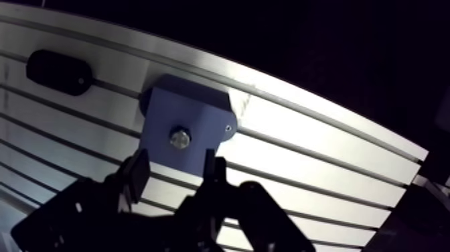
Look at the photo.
Please work out how wide the bolt at <180, 137> is.
1.8 cm
